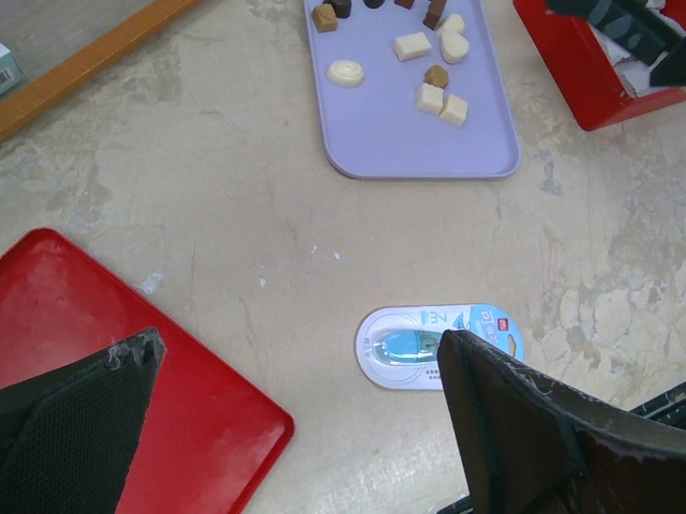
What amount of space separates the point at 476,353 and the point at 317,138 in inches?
13.66

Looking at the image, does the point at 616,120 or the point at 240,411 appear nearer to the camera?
the point at 240,411

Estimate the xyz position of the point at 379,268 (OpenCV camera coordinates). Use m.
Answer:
(0.033, 0.010, 0.422)

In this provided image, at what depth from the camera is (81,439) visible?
0.321ft

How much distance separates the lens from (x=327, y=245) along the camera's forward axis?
1.352ft

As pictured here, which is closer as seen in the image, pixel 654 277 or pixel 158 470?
pixel 158 470

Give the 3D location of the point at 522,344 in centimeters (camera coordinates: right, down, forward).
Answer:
(17.4, 8.4, 44.7)

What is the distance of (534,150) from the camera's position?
522 mm

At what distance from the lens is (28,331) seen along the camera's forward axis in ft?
1.05

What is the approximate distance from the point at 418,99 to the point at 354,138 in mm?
88

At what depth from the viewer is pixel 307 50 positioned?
46.4 centimetres

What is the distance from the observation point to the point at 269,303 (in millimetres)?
382

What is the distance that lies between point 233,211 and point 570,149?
1.307 ft

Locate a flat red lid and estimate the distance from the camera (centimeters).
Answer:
(33, 311), 32.6 centimeters

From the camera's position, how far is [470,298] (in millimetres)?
443

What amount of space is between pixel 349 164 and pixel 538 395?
36.6 cm

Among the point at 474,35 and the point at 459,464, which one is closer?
the point at 459,464

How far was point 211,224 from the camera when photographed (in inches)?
15.16
